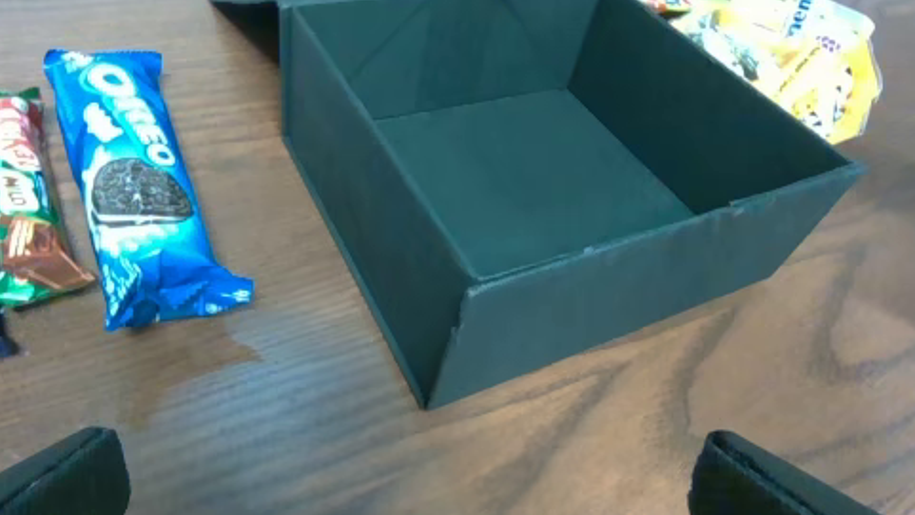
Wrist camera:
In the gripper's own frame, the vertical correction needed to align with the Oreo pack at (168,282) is 4.5 centimeters down.
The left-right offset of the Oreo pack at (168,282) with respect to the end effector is 9.0 centimeters to the left.
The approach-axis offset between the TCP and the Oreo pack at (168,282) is 13.5 centimeters.
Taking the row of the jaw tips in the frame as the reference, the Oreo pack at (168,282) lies above it.
